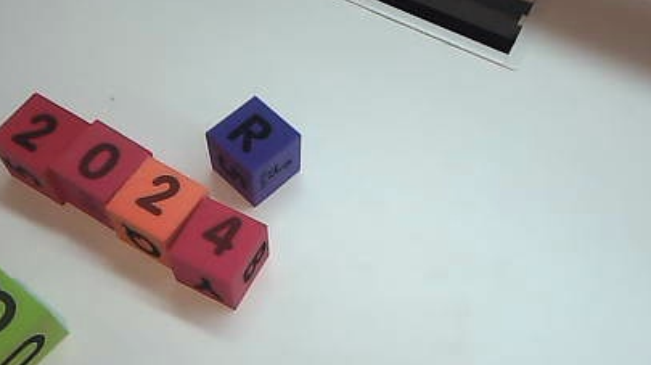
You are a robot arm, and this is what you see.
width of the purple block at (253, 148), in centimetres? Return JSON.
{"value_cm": 6.7}

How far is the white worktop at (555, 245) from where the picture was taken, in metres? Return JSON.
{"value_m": 0.577}

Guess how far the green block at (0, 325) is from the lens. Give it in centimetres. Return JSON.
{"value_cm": 46.1}

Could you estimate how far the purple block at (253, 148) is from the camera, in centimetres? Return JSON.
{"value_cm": 53.6}

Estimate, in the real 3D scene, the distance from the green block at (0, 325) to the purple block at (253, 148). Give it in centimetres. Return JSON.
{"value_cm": 20.4}

